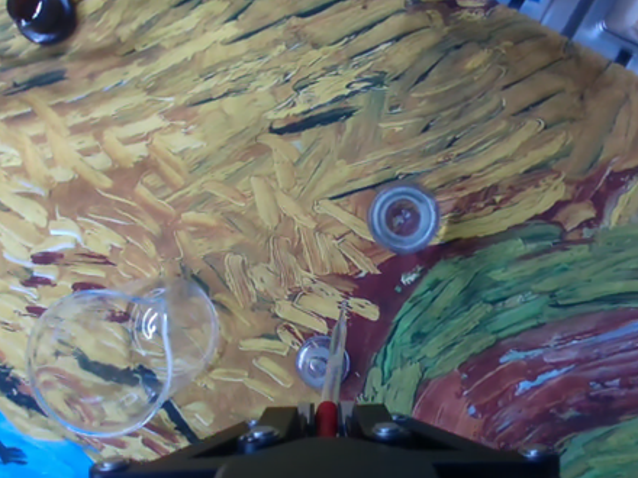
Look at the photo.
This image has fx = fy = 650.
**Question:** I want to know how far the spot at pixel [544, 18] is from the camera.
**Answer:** It's roughly 0.434 metres from the lens.

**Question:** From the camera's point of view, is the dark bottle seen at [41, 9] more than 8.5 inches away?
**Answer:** Yep.

